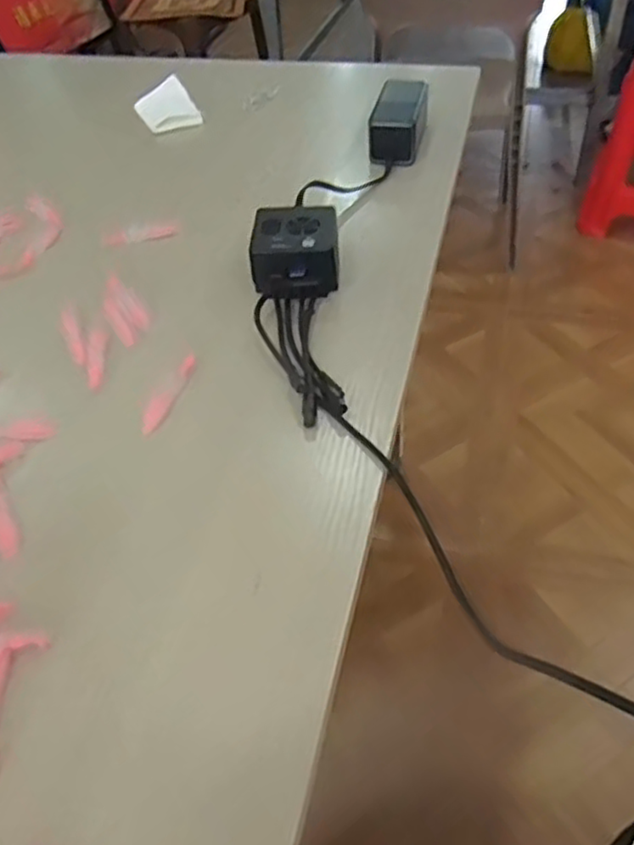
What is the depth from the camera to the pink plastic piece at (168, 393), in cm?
52.1
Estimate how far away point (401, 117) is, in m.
0.79
